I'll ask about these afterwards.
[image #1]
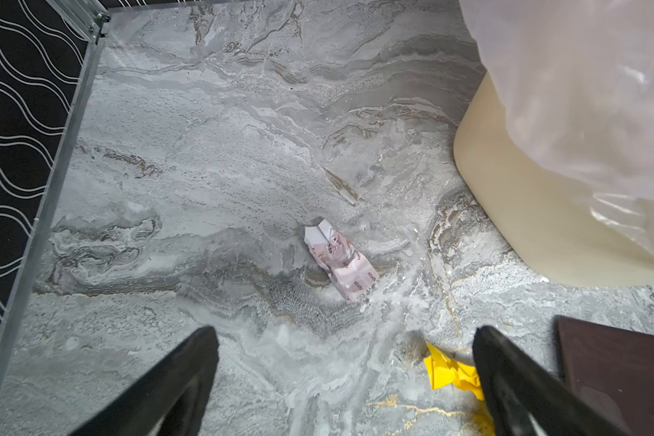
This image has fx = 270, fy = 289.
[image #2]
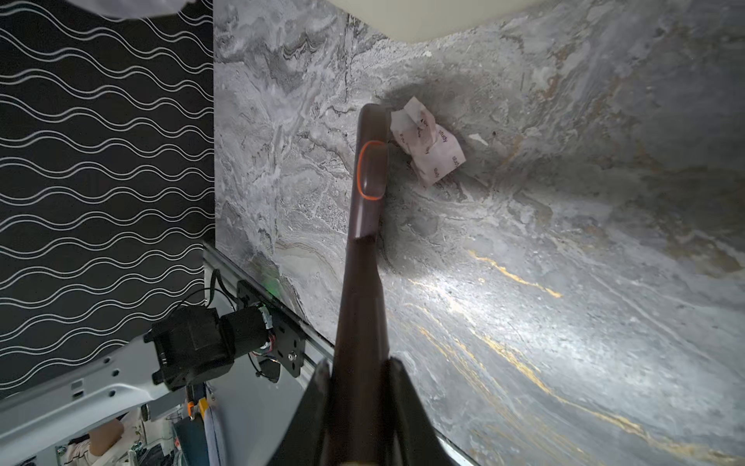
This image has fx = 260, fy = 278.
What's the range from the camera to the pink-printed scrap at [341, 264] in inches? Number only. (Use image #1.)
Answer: 9.3
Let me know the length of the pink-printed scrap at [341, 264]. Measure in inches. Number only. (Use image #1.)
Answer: 3.0
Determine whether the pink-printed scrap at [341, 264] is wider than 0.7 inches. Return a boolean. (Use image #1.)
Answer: True
